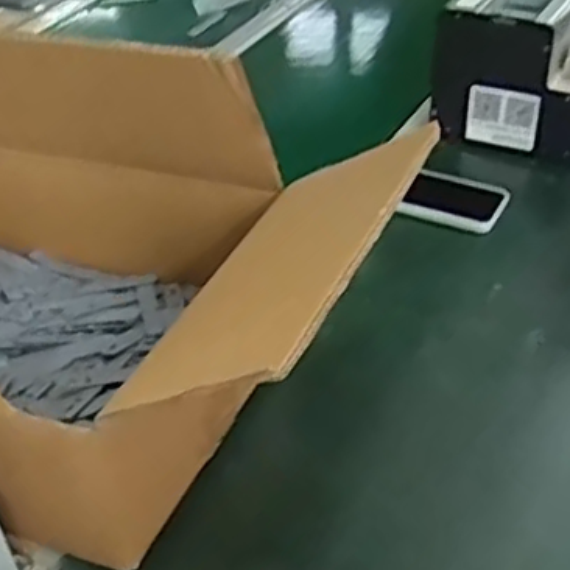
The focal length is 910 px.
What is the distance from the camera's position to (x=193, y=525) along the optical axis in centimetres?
60.6

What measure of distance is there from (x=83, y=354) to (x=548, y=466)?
14.80 inches

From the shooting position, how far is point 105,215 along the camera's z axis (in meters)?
0.785

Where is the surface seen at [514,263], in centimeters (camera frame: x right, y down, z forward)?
(22.0, -1.8, 88.7)

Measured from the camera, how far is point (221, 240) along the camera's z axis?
747mm

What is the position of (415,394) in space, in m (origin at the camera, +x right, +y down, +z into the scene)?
(0.105, 0.090, 0.735)

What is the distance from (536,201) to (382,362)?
324mm

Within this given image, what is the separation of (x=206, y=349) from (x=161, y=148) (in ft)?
0.774

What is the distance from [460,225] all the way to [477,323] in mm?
132

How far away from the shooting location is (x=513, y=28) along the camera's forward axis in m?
0.973

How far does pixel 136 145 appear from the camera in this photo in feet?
2.318

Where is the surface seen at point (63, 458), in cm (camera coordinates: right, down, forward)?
(-12.6, 9.9, 50.8)

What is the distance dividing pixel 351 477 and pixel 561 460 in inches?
6.63

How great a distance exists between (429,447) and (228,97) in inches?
11.62

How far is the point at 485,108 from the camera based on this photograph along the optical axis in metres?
1.037

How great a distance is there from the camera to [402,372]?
29.77 inches

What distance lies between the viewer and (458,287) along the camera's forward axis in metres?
0.851

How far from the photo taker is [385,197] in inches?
21.56
